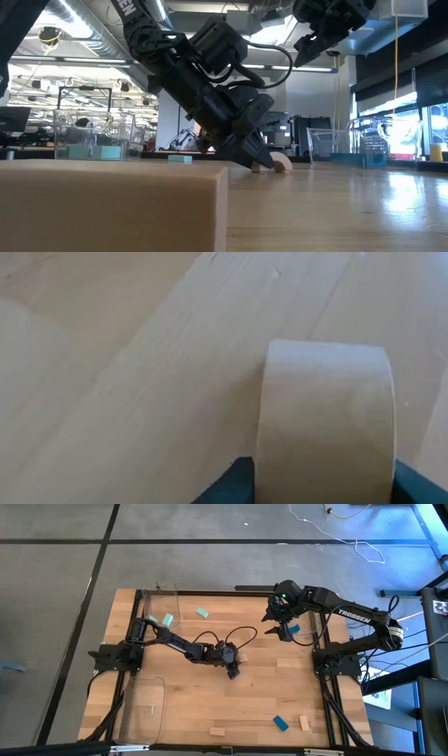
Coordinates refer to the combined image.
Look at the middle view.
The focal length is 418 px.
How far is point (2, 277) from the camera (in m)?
0.115
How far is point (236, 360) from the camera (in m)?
0.119
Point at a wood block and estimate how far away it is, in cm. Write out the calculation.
Location: (326, 449)
Opposite edges: (256, 447), (394, 454)
Apparent span = sqrt((394 - 256)^2 + (454 - 447)^2) = 138 px
Physical span ≈ 3.0 cm
Depth = focal length * physical span / apparent span = 418 * 3.0 / 138 = 9.1 cm
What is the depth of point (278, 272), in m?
0.134
